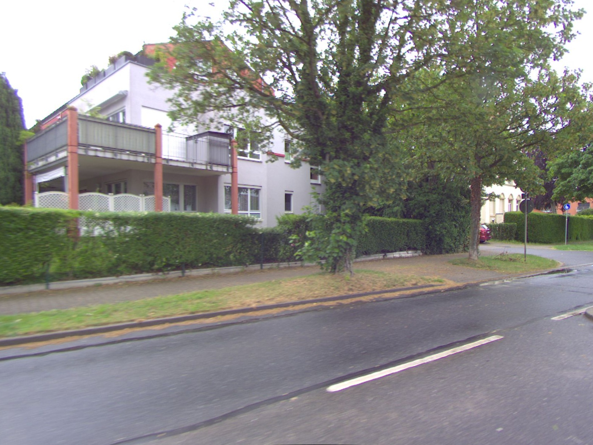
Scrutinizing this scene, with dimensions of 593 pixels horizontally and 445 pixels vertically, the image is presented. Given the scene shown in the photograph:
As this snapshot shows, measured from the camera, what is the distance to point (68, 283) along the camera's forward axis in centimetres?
853

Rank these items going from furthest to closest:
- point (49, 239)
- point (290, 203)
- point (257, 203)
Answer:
point (290, 203)
point (257, 203)
point (49, 239)

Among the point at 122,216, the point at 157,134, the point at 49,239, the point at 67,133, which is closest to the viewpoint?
the point at 49,239

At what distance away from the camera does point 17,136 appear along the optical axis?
15517 millimetres

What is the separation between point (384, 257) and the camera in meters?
14.8

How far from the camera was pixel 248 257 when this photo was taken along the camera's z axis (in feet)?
38.4

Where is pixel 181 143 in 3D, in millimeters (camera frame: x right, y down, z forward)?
(-4997, -3316, 16296)

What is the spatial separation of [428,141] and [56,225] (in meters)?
9.69

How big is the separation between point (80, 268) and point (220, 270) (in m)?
3.46

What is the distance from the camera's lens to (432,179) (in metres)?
18.7

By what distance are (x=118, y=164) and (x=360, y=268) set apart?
10197 millimetres

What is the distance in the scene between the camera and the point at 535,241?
2695 cm

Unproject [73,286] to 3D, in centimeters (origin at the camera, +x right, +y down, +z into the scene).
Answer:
(-489, 135, 838)

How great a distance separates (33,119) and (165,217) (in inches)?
1001

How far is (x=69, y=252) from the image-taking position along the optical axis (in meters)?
8.65

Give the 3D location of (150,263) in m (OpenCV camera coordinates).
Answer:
(-3.83, 1.04, 9.88)

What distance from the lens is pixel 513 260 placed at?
13945mm

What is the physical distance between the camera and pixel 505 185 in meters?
42.0

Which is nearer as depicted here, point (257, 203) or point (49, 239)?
point (49, 239)

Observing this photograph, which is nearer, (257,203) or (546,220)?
(257,203)

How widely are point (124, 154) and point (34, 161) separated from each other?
4530 mm

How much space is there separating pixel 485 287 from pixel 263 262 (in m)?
6.60

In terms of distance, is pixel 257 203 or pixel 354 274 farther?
pixel 257 203
